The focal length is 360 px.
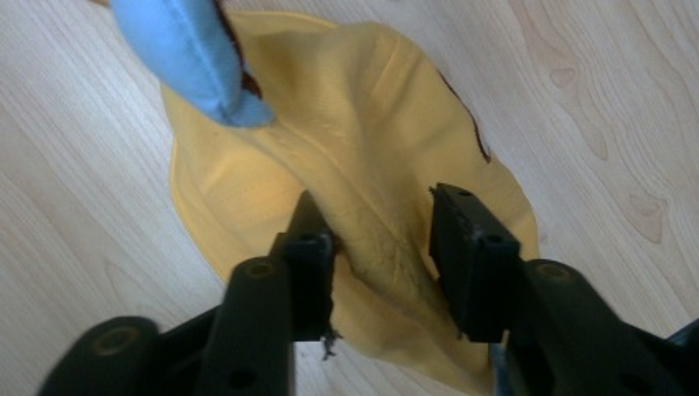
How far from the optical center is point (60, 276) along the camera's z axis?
0.20 metres

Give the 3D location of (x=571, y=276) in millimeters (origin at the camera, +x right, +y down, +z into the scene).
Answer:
(42, 15, 67)

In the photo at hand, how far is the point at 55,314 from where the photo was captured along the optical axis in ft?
0.68

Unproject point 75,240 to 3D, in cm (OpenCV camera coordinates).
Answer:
(-15.6, 2.4, 20.2)

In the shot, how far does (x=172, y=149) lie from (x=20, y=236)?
0.10m

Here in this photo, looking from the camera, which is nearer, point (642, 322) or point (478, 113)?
point (478, 113)

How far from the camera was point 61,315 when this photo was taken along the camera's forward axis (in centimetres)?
20.8

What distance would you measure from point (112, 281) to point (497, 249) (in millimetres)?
218

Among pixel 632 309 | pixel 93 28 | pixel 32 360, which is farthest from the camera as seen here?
pixel 632 309

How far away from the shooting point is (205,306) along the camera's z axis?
0.699ft

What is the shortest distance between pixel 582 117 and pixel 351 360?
20.5 centimetres

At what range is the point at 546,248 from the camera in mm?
225

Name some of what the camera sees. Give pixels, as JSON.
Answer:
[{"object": "hat", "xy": [371, 122]}]

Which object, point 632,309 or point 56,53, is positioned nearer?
point 56,53

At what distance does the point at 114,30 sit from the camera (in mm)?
190

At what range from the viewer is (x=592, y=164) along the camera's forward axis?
220mm

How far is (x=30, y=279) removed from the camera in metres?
0.20

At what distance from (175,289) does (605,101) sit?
11.08 inches
